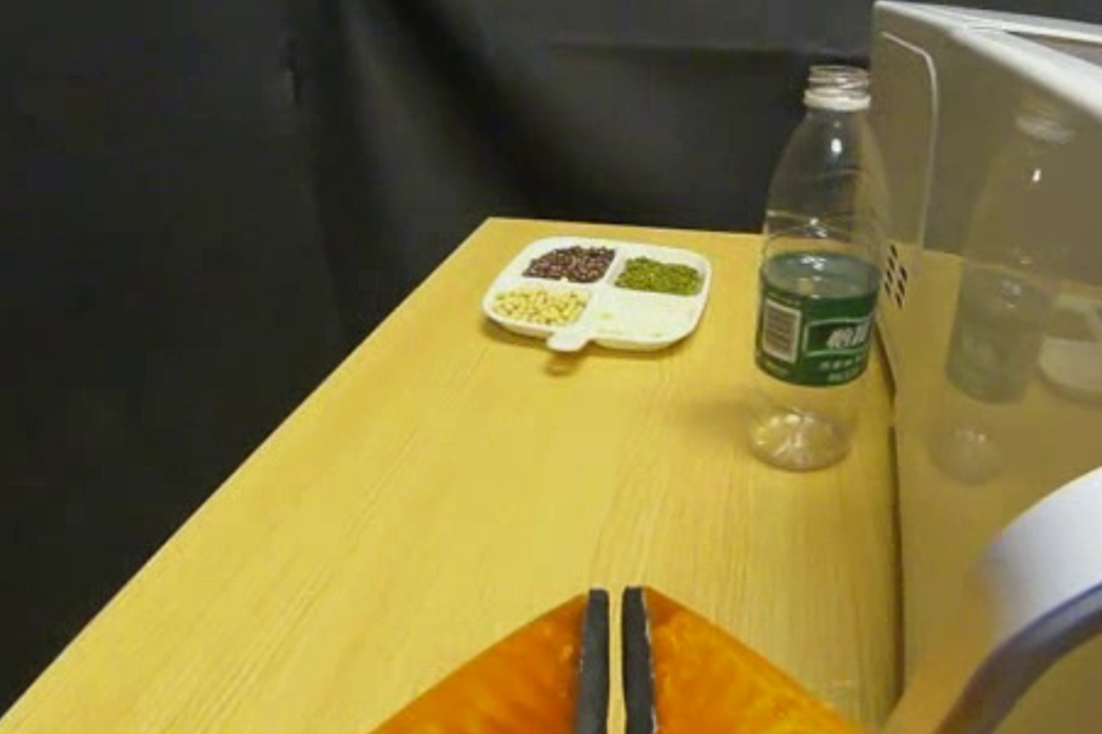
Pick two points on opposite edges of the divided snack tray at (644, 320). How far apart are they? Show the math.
True span: about 15.5 cm
Opposite edges: (495, 280), (703, 302)
Apparent span = sqrt((703 - 495)^2 + (302 - 280)^2) = 209 px
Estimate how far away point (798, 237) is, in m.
0.35
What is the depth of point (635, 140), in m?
0.76
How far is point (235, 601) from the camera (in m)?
0.27
